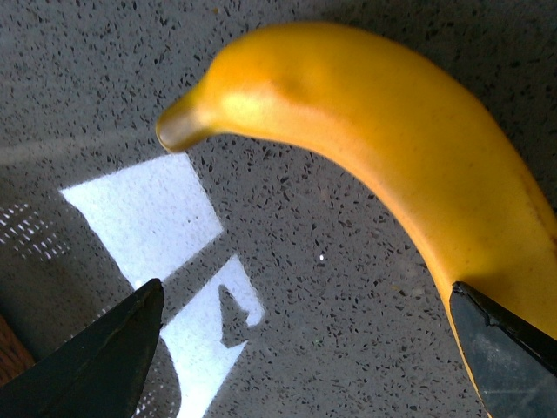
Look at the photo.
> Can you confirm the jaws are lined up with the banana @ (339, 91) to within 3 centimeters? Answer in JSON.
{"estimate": false}
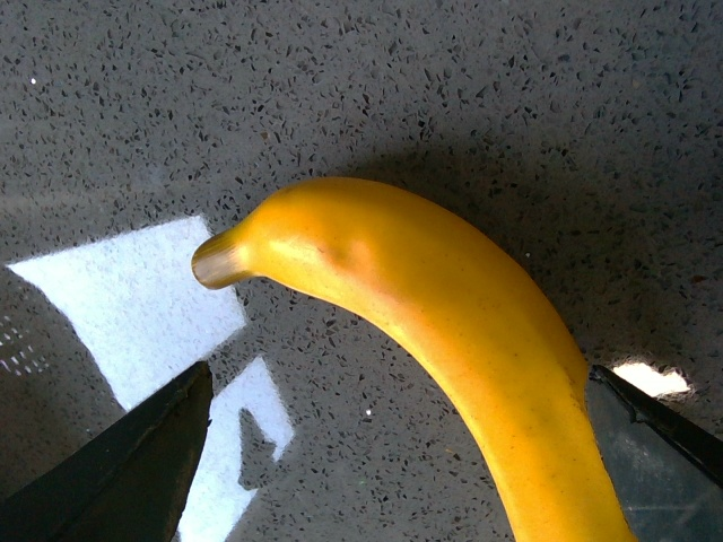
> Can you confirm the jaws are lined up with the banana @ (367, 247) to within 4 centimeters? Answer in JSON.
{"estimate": true}
